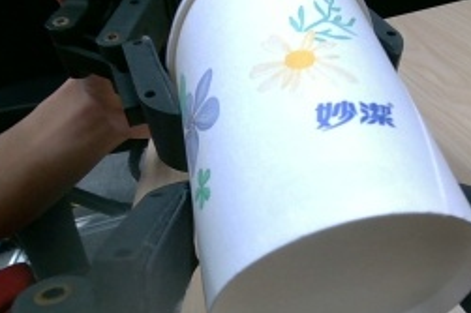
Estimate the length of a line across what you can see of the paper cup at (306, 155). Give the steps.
Actual size ≈ 4.2 cm
Opposite edges: (190, 174), (427, 136)
Apparent size = sqrt((427 - 190)^2 + (174 - 136)^2) = 240 px
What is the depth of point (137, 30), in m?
0.133
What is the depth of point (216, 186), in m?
0.066
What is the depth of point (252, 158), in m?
0.063
